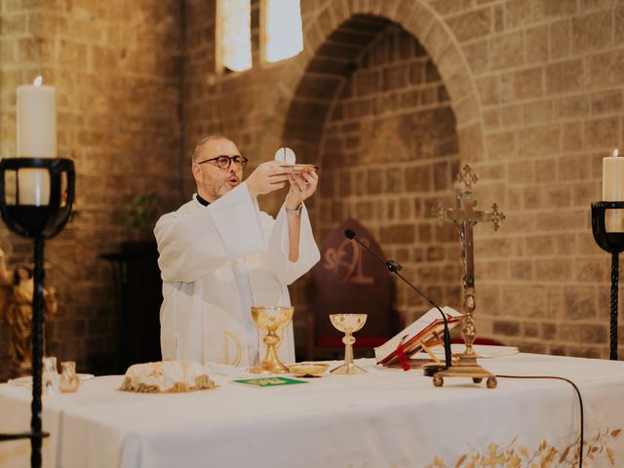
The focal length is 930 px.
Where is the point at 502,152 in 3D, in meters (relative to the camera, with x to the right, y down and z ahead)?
(1.31, -0.56, 6.43)

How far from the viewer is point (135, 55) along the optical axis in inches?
384

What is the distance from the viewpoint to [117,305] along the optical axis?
9.47 meters

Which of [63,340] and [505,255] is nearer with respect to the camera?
[505,255]

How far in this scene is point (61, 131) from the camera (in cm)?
917

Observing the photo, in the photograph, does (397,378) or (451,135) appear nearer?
(397,378)

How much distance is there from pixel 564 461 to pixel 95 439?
139 centimetres

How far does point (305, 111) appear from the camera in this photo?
8.81 m

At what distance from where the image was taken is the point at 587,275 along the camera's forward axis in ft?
19.3

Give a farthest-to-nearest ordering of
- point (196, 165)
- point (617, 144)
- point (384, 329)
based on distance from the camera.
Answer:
point (384, 329), point (617, 144), point (196, 165)

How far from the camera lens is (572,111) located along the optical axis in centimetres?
600

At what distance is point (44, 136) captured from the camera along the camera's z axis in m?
2.14

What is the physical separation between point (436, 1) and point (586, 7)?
141 cm

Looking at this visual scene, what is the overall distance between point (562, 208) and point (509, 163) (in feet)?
1.71

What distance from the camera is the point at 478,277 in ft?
21.4

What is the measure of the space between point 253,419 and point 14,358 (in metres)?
6.74

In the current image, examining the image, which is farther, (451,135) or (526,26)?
(451,135)

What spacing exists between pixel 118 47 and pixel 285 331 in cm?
642

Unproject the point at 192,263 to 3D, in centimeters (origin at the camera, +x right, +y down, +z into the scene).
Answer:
(-47, 12, 367)

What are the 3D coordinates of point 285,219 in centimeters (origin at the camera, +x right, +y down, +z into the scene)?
(-11, -6, 379)

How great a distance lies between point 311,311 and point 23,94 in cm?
565

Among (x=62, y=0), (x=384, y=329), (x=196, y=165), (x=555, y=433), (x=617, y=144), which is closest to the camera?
(x=555, y=433)

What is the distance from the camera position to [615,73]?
575 centimetres
